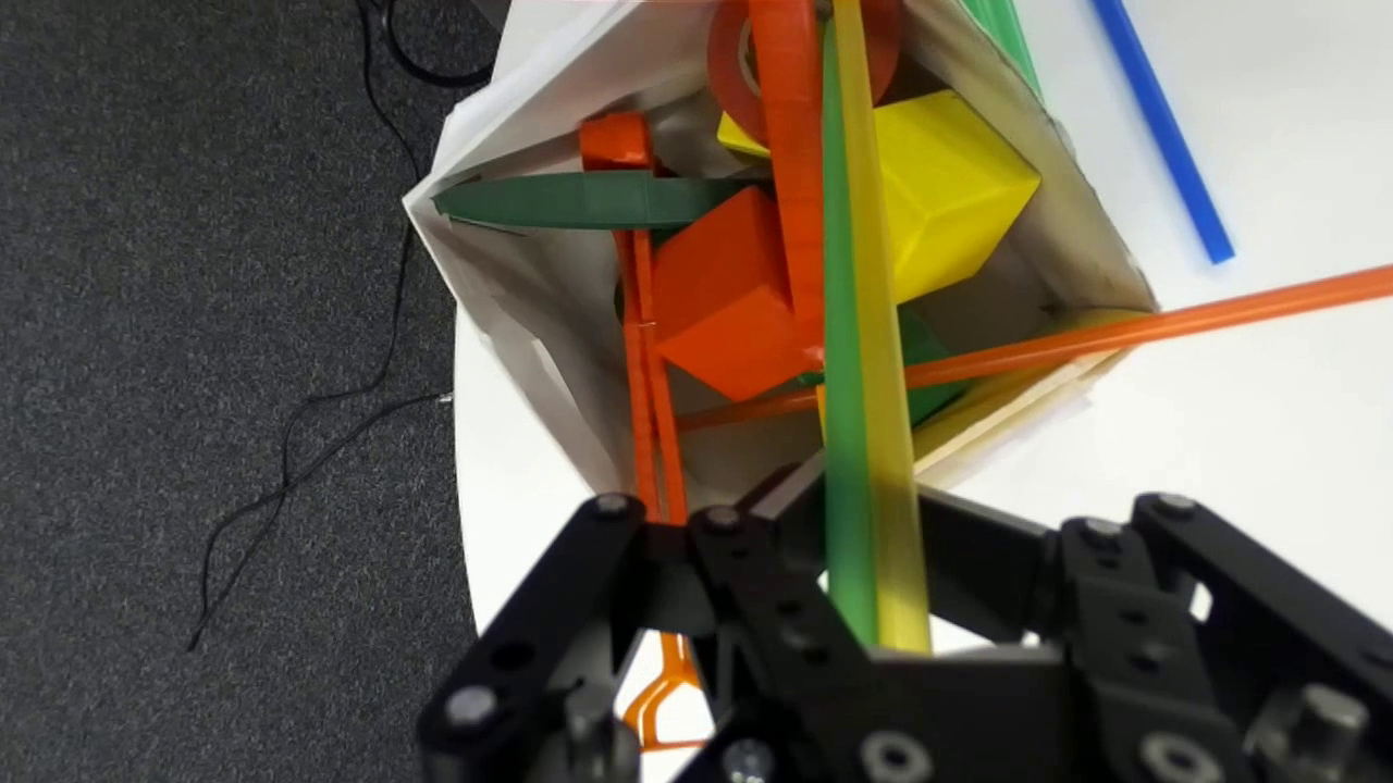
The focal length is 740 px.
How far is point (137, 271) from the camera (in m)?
1.296
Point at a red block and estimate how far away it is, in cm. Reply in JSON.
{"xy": [727, 338], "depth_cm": 25.6}
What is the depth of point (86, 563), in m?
1.394
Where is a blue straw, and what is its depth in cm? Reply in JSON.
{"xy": [1172, 145], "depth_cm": 29.2}
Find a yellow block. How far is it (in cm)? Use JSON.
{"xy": [960, 183], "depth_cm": 23.3}
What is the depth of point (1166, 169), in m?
0.297
